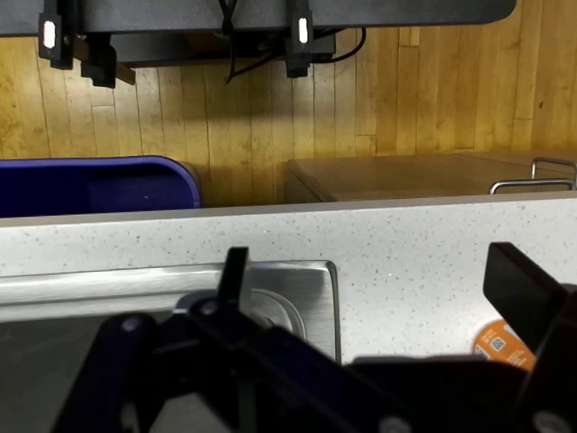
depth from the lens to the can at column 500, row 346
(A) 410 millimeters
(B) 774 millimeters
A

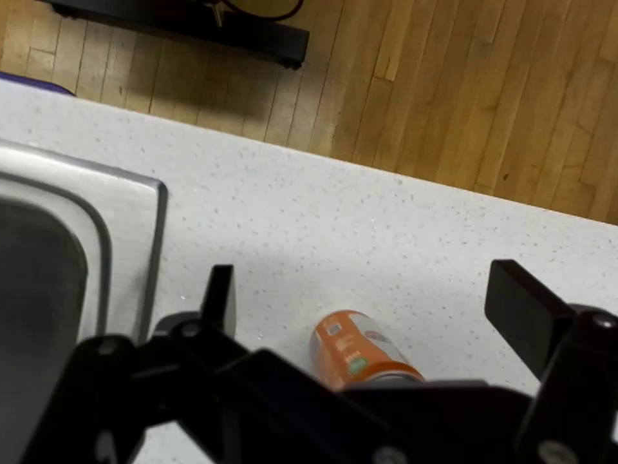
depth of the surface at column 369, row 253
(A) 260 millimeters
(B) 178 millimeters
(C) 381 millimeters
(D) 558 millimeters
C

